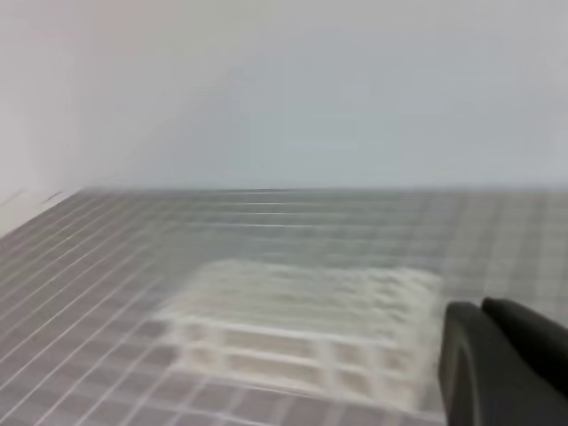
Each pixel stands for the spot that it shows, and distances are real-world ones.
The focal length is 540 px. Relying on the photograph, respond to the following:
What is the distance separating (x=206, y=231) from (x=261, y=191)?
6.25 inches

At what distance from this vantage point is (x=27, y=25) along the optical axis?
3.546ft

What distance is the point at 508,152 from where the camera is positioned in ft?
2.41

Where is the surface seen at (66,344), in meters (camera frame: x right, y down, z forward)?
(-0.236, 0.132, 0.616)

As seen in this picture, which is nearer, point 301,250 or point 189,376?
point 189,376

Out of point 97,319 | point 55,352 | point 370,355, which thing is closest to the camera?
point 370,355

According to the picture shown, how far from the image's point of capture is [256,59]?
2.814 feet

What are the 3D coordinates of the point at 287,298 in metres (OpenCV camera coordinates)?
(0.012, 0.066, 0.507)

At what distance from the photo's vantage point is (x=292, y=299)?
1.654 feet

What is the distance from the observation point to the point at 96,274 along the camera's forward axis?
76.5 cm

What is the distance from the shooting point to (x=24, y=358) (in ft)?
1.99

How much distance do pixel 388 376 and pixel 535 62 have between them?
1.506 feet

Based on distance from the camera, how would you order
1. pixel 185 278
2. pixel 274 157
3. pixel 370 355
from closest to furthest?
pixel 370 355
pixel 185 278
pixel 274 157

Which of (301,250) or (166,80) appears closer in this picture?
(301,250)

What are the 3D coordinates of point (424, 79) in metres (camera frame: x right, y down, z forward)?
(0.205, -0.203, 0.741)

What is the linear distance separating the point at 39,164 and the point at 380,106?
84.7cm

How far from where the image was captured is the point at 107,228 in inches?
36.01

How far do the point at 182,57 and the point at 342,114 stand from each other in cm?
30.3

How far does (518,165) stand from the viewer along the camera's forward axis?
2.418 feet

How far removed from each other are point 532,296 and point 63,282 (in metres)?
0.59

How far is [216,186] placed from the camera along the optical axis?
1025 mm

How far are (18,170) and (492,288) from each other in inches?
45.15

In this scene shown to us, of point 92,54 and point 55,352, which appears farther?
point 92,54
